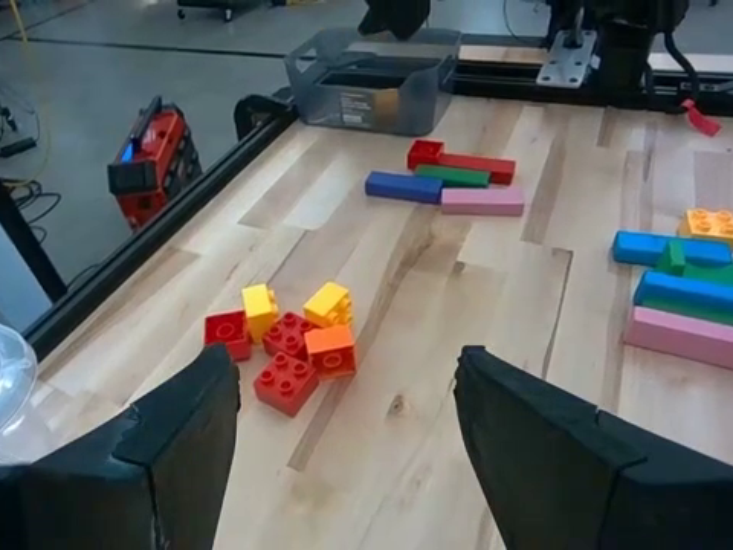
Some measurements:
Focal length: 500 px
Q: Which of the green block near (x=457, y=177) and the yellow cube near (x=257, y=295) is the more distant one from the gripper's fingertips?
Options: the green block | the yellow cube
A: the green block
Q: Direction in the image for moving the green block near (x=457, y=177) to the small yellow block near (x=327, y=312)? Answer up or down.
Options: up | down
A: down
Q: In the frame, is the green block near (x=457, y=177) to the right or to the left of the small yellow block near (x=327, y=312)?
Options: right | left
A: right
